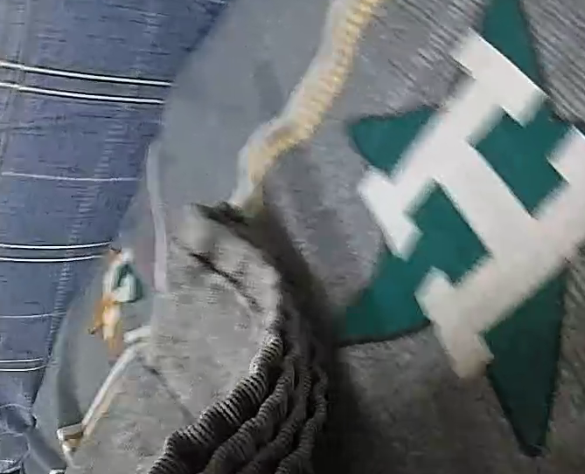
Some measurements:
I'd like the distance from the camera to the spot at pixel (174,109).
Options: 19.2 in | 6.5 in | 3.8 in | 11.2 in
11.2 in
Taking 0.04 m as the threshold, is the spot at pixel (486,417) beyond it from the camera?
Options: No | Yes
Yes
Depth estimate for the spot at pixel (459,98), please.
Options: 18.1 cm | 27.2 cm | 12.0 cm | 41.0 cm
12.0 cm
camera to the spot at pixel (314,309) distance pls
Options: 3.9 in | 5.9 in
5.9 in
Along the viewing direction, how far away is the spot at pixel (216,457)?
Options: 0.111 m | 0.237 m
0.111 m
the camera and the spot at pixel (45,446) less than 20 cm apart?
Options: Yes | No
No
